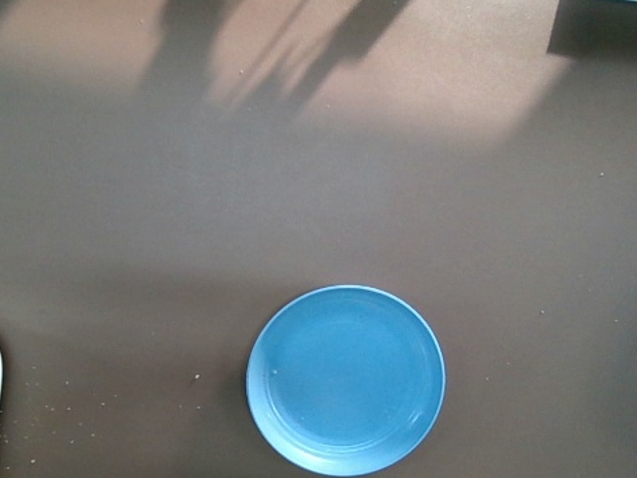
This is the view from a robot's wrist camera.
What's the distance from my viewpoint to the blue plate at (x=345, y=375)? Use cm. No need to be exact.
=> 54
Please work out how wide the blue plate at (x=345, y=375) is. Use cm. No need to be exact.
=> 20
